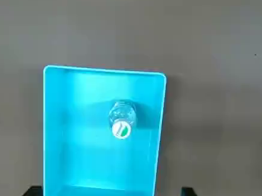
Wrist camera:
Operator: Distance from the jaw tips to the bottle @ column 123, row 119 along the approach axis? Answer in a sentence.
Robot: The approach depth from the fingertips to the bottle @ column 123, row 119 is about 0.267m.
